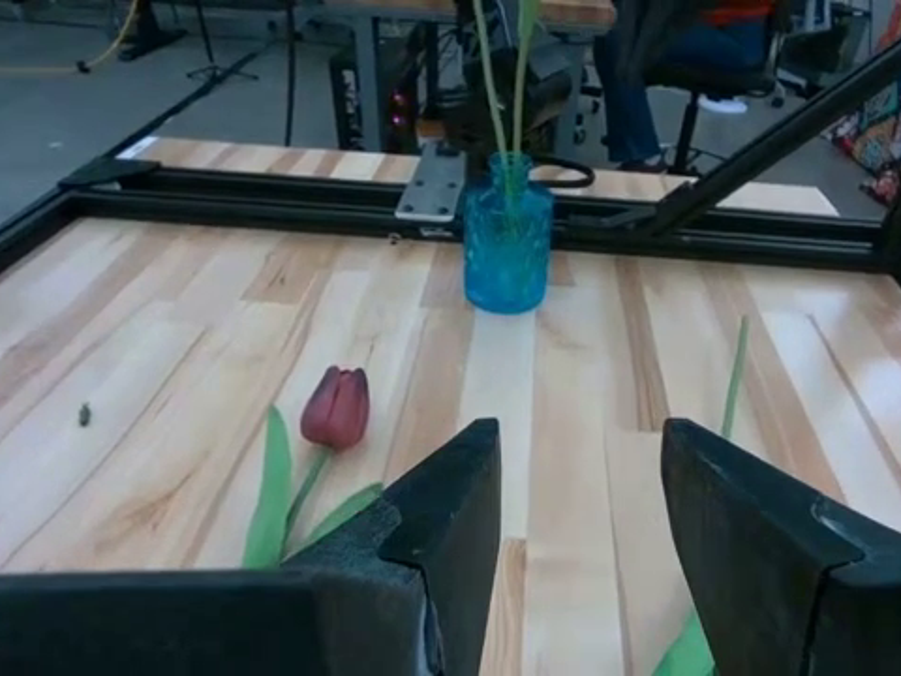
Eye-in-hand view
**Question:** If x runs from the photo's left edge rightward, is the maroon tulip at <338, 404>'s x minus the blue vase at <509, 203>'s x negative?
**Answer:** Yes.

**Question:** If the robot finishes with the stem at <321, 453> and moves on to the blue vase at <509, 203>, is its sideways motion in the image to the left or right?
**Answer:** Right.

